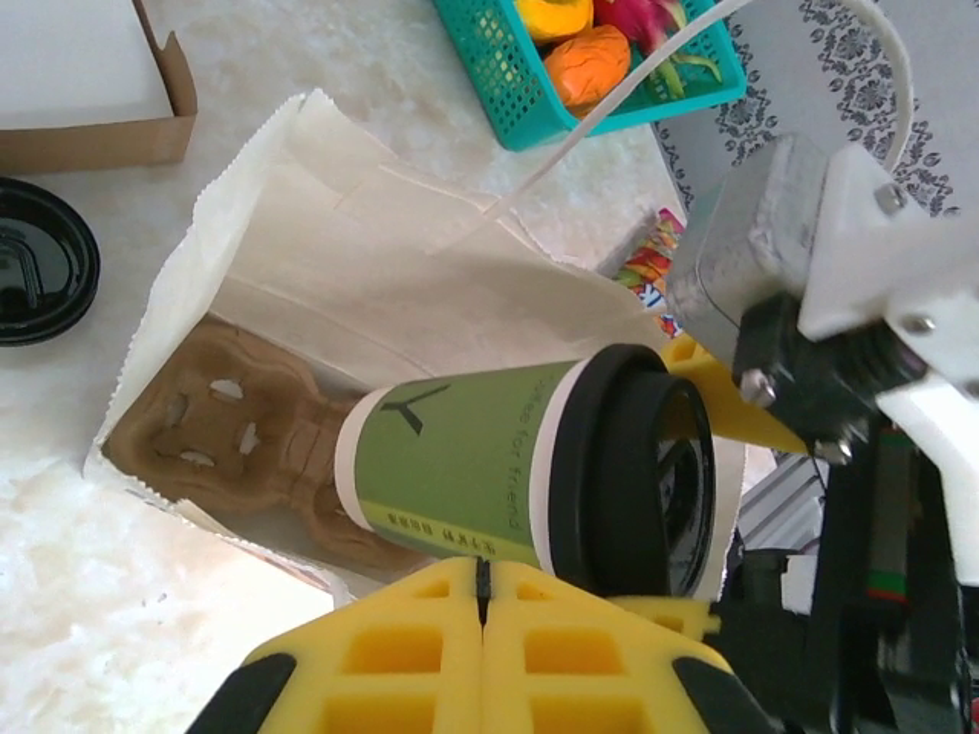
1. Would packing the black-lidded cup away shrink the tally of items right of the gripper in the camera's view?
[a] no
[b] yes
a
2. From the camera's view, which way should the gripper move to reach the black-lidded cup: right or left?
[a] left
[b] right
a
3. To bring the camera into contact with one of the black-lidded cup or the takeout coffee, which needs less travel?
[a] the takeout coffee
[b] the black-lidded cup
a
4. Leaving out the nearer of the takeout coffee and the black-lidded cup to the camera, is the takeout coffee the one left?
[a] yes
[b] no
b
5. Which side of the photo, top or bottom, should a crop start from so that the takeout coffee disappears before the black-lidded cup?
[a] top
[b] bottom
b
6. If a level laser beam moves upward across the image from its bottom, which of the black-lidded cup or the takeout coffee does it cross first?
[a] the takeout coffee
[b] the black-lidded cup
a
